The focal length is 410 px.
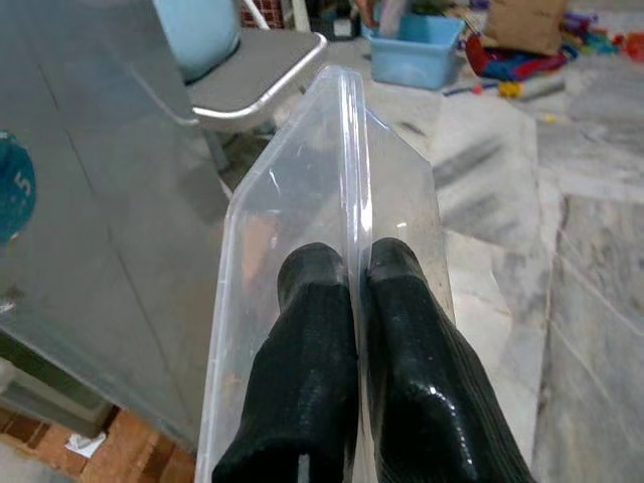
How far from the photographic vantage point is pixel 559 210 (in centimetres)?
105.1

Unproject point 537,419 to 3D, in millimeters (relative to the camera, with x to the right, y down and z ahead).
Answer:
(401, 334, 756)

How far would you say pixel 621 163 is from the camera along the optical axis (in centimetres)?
113.4

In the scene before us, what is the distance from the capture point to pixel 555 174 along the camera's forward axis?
113.5 centimetres

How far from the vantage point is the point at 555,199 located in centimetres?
107.5

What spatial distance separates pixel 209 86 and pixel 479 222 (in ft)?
2.397

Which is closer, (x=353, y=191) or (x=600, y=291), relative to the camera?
(x=353, y=191)

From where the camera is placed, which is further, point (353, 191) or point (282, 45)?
point (282, 45)

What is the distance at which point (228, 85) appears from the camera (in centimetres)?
85.1

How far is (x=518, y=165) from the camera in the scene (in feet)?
3.858

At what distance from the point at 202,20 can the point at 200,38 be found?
40 millimetres

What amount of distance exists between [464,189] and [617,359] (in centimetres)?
53.6

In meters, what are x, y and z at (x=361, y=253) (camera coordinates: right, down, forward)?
(0.009, 0.003, 0.092)

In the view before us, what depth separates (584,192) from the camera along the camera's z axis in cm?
107.9

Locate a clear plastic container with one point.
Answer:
[332, 201]

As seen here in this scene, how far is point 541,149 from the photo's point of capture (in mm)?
1208

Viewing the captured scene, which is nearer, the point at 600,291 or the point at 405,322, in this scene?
the point at 405,322

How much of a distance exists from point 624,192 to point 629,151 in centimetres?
18.3
